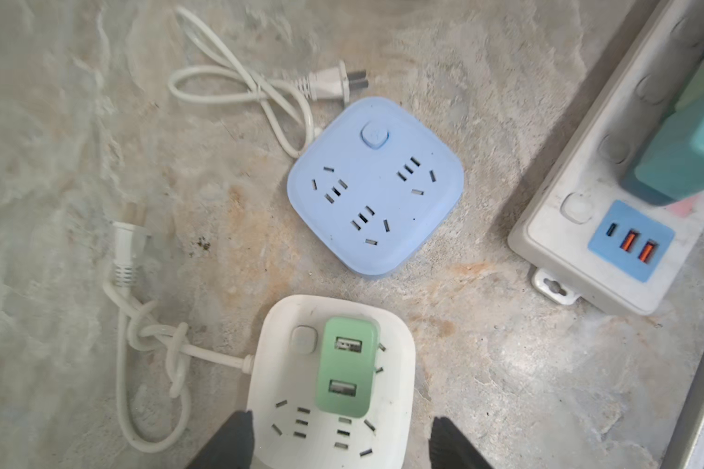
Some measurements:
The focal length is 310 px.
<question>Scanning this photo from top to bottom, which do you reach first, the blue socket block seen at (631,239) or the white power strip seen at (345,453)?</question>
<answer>the blue socket block</answer>
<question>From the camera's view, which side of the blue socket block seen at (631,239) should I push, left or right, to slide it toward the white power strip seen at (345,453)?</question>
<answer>right</answer>
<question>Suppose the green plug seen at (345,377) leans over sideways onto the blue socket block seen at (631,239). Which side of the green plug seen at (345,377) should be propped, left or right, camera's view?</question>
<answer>right</answer>
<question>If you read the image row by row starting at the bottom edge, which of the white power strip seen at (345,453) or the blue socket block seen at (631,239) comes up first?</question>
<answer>the white power strip</answer>
